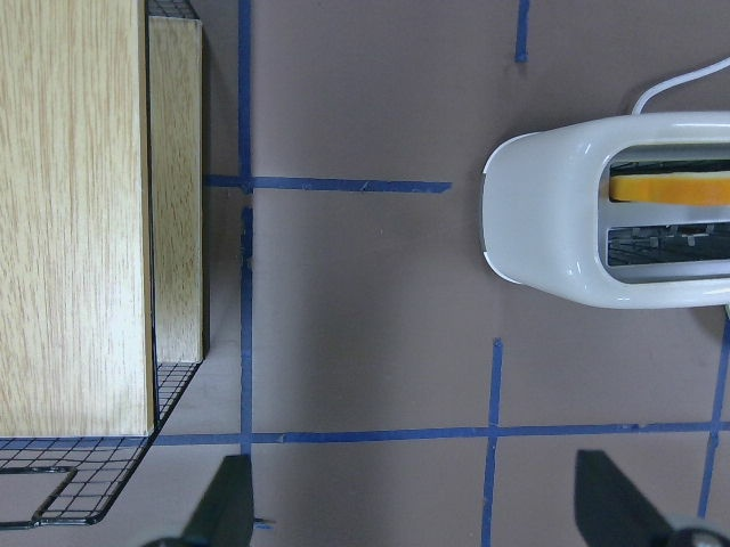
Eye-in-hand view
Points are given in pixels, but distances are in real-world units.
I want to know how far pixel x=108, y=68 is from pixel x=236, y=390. 30.2cm
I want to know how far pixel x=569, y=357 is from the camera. 52.3cm
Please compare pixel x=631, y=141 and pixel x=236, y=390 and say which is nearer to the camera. Pixel x=631, y=141
